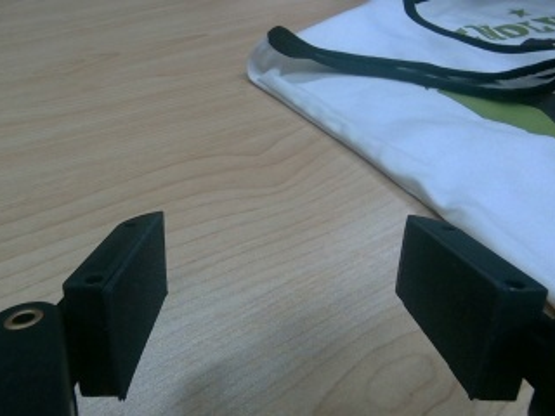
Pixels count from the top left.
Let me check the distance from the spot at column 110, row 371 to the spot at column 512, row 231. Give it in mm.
157 millimeters.

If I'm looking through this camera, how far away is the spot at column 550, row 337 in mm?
68 millimeters.

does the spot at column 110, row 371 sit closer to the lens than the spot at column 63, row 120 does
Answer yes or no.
Yes.

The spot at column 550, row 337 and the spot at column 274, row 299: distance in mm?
84 millimeters.

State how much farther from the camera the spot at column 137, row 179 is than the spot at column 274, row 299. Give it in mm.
43 millimeters.

